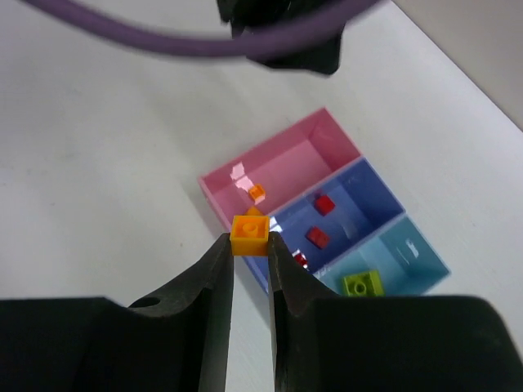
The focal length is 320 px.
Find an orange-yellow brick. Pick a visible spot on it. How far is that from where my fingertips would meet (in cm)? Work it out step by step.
Where the fingertips would meet: at (251, 240), depth ≈ 14.9 cm
Orange-yellow brick: at (249, 232), depth ≈ 13.4 cm
Ahead = object depth − fingertip depth = 13.4 − 14.9 = -1.5 cm
Right of the fingertips ≈ 0.0 cm
Down from the fingertips ≈ -0.5 cm
Total distance = √(ahead² + right² + down²) = √((-1.5)² + 0.0² + (-0.5)²) = 1.6 cm
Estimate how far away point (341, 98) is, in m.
0.45
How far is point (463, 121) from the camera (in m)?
0.46
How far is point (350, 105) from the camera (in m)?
0.45
